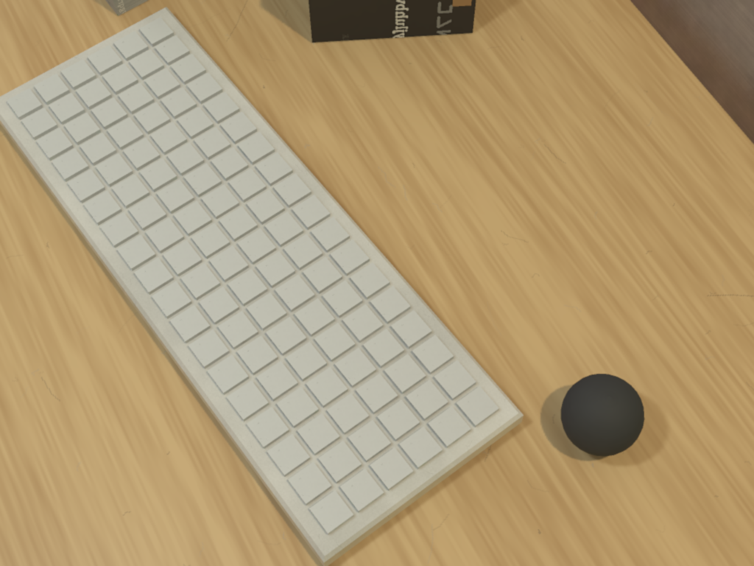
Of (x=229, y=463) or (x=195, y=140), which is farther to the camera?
(x=195, y=140)

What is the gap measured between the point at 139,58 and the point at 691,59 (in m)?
0.770

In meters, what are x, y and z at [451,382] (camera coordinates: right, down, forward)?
(0.039, 0.053, 0.598)

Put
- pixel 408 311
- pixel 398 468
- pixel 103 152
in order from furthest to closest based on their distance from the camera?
pixel 103 152 → pixel 408 311 → pixel 398 468

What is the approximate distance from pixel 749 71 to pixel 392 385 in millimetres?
755

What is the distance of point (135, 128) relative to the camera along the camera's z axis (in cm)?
68.0

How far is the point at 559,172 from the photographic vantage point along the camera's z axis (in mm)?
683

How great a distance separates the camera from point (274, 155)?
67.0 centimetres

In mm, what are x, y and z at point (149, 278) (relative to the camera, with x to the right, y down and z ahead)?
(-128, -2, 630)

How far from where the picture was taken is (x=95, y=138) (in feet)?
2.220

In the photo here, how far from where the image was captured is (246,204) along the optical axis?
0.657 m

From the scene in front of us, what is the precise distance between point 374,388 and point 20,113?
0.928 feet

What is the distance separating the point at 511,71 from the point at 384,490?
0.966ft

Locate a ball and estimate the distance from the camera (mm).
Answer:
(602, 415), 563 mm

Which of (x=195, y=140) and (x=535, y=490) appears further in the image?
(x=195, y=140)

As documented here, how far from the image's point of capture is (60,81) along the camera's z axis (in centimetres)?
69.8

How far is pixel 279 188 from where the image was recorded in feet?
2.161

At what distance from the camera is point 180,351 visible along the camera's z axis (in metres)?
0.612
